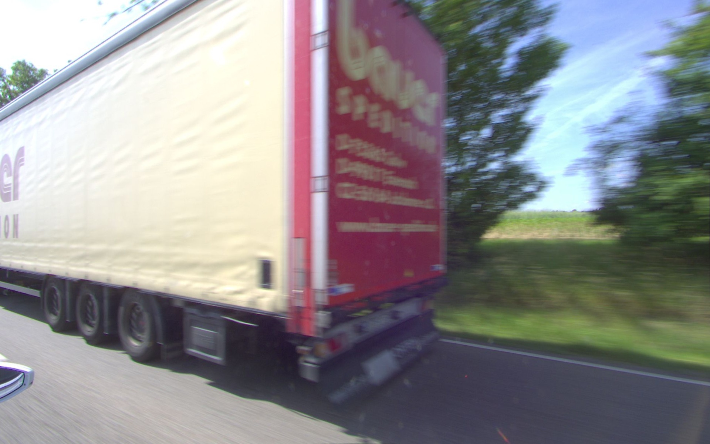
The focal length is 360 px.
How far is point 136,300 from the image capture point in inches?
184

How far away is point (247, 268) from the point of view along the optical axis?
124 inches

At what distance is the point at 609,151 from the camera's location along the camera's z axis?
712 cm

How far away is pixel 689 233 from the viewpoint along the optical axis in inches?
250

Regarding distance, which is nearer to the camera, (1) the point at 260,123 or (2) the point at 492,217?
(1) the point at 260,123

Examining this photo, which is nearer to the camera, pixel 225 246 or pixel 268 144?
pixel 268 144

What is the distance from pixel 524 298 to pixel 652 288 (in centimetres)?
196

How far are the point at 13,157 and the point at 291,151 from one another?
7.23 m

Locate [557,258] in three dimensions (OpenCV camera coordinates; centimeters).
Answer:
(421, 60, 758)

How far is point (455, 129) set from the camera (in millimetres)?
4289

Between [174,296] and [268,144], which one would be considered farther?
[174,296]

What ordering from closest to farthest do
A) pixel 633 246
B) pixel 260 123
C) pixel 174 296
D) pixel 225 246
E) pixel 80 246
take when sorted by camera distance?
1. pixel 260 123
2. pixel 225 246
3. pixel 174 296
4. pixel 80 246
5. pixel 633 246

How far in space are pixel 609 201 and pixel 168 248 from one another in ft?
25.0

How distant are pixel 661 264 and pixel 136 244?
9.43 metres

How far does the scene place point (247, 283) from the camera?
10.4 feet

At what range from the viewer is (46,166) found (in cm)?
592

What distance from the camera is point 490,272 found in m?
7.61

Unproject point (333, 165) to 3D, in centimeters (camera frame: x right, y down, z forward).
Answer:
(-16, -44, 264)

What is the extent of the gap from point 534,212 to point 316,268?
125 feet

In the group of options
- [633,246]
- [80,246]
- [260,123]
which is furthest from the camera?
[633,246]

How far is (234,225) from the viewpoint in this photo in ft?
10.7

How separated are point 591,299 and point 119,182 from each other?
735cm

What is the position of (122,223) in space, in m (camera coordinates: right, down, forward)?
(-2.84, -0.06, 4.44)
